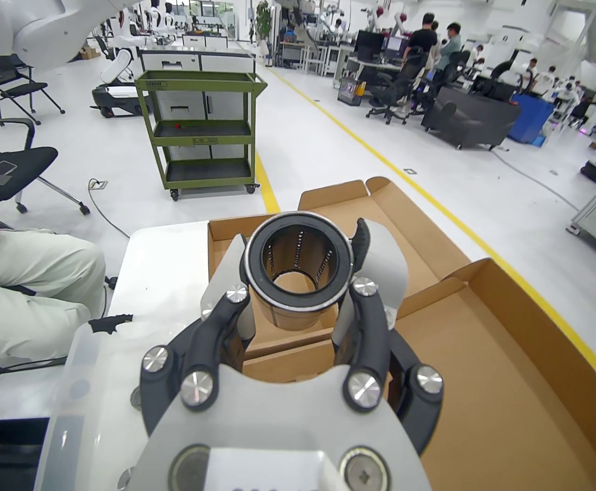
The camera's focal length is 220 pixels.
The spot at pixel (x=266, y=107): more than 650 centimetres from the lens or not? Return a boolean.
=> False
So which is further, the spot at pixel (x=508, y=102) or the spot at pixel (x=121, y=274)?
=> The spot at pixel (x=508, y=102)
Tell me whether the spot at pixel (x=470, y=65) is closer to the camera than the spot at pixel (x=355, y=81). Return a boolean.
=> True
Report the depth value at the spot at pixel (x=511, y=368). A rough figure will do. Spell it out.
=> Twenty-three centimetres
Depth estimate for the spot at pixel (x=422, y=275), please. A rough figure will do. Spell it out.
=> Forty-one centimetres
